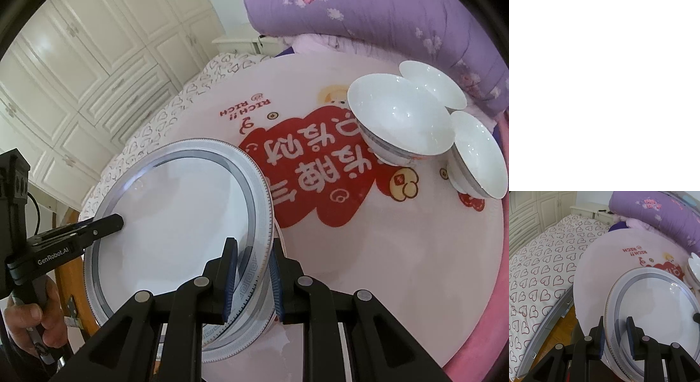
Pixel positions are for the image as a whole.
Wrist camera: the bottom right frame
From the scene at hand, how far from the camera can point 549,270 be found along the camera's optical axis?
0.754 m

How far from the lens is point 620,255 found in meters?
0.341

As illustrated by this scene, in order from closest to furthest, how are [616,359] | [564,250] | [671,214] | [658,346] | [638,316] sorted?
1. [658,346]
2. [616,359]
3. [638,316]
4. [671,214]
5. [564,250]

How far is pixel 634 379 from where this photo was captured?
70 millimetres

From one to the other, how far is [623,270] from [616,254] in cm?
6.9

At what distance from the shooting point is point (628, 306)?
13.9cm

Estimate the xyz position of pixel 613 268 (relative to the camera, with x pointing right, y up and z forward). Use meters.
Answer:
(0.027, 0.054, 0.310)

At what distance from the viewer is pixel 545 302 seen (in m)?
0.656

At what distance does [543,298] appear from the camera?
0.657m

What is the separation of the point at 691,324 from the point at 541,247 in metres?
1.171

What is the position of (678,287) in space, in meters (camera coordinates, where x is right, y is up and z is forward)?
(0.147, 0.000, 0.167)

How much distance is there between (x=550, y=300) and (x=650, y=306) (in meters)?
0.699

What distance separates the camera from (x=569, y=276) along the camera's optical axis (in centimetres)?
76.4

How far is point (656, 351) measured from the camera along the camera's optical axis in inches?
2.22

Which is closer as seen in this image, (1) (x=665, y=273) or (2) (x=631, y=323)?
(2) (x=631, y=323)

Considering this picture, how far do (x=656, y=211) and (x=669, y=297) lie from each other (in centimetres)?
48.9

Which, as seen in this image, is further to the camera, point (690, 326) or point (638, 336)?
point (690, 326)

